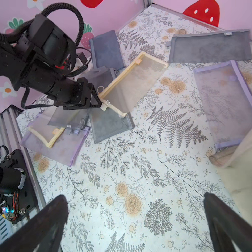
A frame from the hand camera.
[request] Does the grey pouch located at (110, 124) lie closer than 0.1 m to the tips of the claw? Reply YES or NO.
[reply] NO.
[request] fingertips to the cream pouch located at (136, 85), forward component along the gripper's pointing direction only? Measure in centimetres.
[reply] 39.8 cm.
